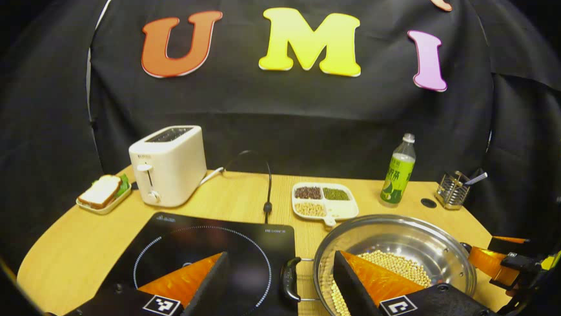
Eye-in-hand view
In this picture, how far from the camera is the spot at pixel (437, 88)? 22.4in
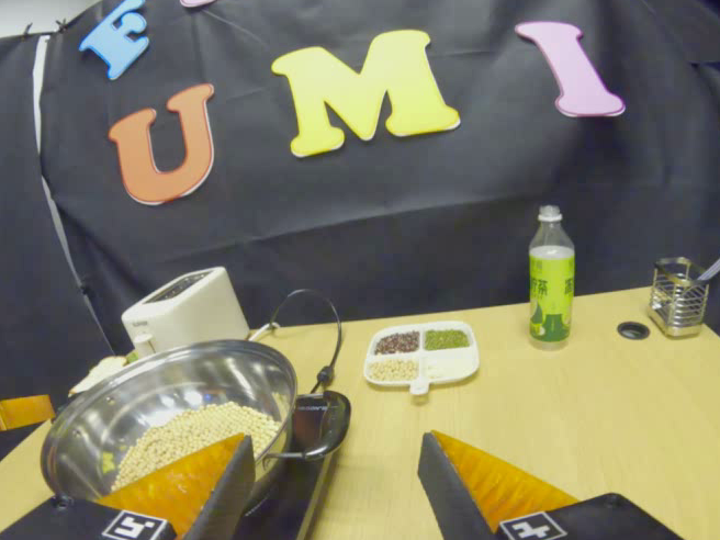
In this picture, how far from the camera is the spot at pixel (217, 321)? 21.7in
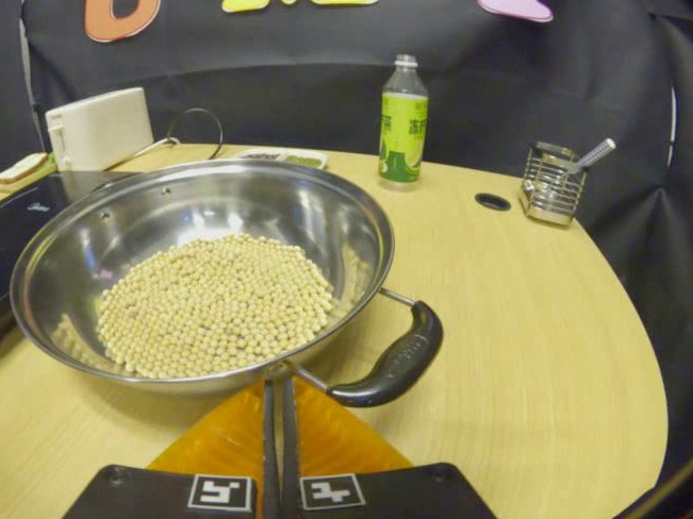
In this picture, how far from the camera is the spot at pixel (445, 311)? 10.8in
